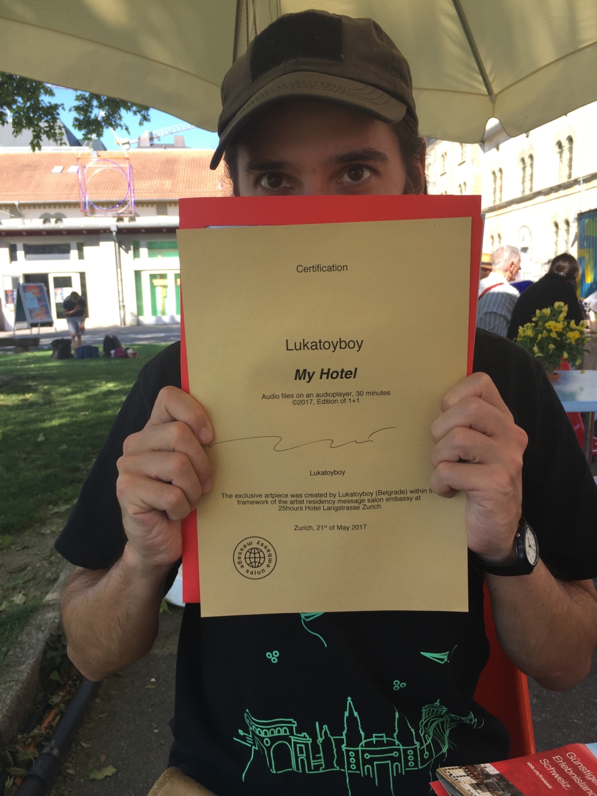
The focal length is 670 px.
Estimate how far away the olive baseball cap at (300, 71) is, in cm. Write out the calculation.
Endpoints: (218, 121), (411, 73)
Real size ≈ 17.2 cm
Apparent size = √((411 − 218)² + (121 − 73)²) = 199 px
Depth = focal length × real size / apparent size = 670 × 17.2 / 199 = 57.9 cm
